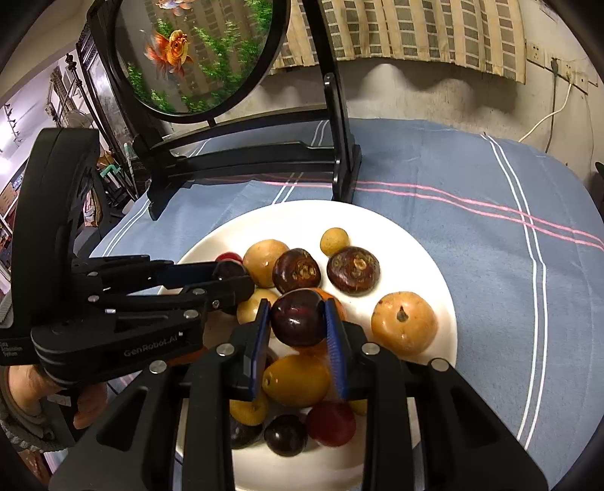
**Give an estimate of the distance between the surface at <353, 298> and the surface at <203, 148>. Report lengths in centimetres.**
The distance is about 50.2 cm.

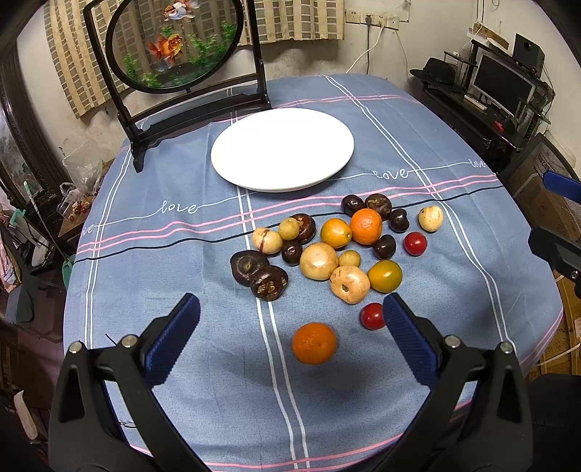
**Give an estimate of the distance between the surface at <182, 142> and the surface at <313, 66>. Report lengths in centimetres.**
The distance is about 92.3 cm.

